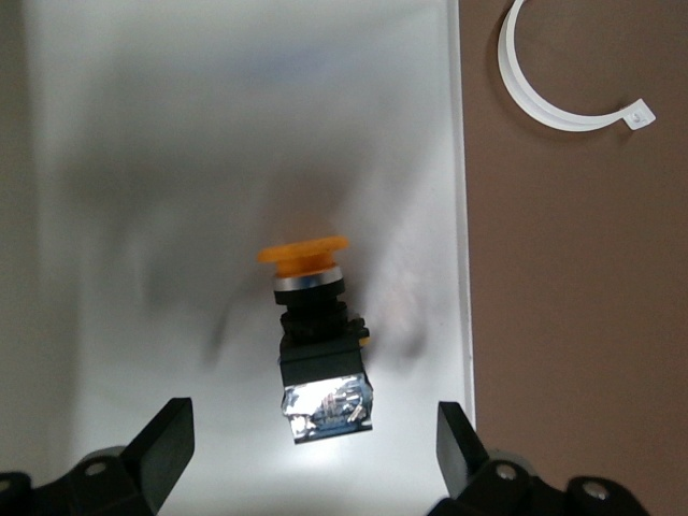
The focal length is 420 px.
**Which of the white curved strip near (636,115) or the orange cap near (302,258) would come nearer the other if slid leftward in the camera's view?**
the white curved strip

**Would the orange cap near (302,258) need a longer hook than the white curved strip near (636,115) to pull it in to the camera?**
no

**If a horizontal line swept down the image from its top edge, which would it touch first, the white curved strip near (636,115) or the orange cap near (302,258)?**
the white curved strip

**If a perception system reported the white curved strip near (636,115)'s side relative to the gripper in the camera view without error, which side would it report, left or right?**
right

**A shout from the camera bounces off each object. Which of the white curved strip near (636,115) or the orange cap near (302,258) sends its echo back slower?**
the white curved strip

